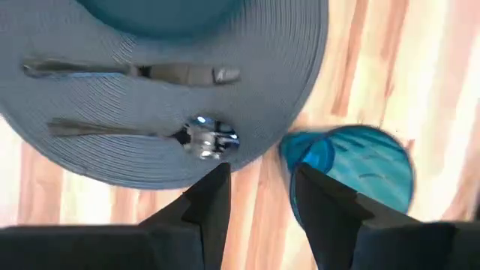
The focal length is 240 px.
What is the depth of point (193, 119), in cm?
27.0
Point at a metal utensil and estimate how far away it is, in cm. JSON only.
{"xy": [177, 73], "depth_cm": 26.3}
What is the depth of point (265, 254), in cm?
29.5
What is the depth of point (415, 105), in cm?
28.8
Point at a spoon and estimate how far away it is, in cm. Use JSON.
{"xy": [207, 137], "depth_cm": 27.2}
